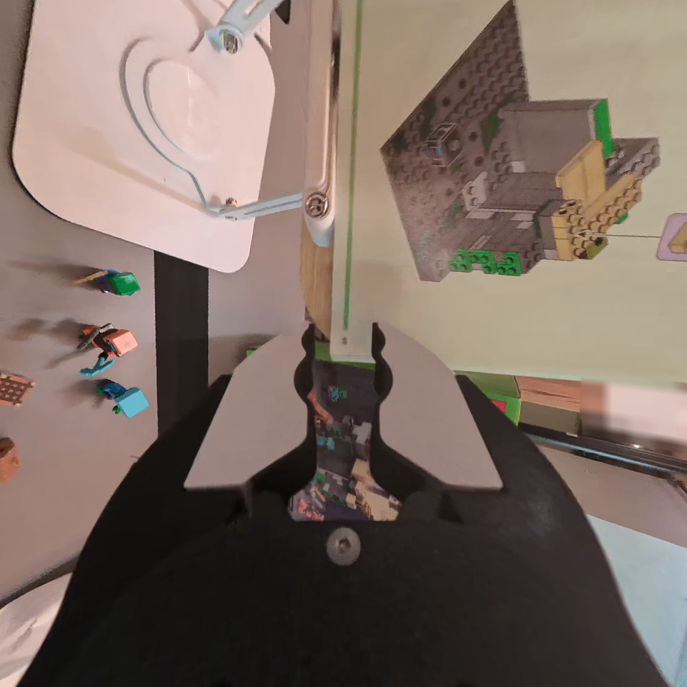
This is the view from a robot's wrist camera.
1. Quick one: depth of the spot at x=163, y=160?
22.7 cm
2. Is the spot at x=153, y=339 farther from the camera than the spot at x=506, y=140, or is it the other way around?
the spot at x=153, y=339
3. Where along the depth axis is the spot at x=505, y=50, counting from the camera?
11.9 cm
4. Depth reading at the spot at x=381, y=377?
10.0 cm
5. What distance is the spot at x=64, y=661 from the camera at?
4.1 cm
